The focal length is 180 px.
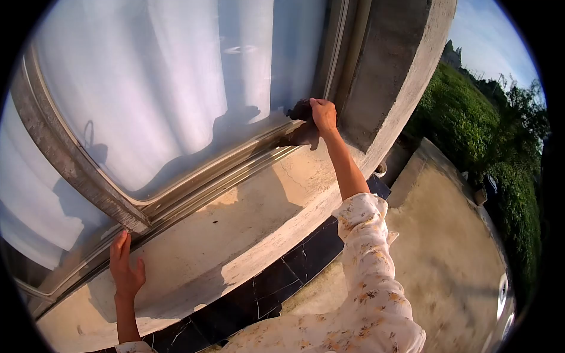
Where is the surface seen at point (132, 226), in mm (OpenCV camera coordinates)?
(-332, 110, 298)

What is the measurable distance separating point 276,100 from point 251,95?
14.7cm

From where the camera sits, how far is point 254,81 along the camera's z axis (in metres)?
0.49

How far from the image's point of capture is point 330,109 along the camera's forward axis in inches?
15.82

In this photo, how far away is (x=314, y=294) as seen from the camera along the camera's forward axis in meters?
1.19

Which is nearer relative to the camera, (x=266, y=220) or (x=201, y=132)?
(x=266, y=220)

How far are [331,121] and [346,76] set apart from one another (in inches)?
9.09

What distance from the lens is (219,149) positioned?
64.8cm

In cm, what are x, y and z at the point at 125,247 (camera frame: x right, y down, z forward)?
(-33.6, 15.2, 26.3)

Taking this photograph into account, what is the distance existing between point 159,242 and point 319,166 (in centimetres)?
50.1

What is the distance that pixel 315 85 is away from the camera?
25.20 inches

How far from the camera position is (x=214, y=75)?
0.44 m

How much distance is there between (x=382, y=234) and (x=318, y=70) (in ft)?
1.83

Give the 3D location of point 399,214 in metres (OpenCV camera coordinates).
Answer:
(1.212, 0.382, 1.591)

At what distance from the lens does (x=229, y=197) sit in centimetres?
45.8

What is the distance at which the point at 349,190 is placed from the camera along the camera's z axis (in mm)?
364

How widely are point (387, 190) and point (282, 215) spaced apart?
1559mm

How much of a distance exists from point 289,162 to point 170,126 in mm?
350

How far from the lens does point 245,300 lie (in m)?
0.99
